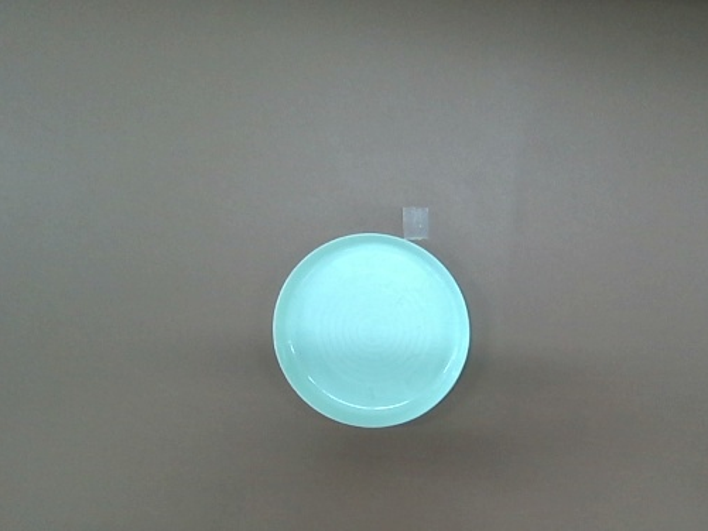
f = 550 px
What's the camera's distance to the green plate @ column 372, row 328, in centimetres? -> 53.2
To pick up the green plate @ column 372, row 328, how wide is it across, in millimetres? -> 185
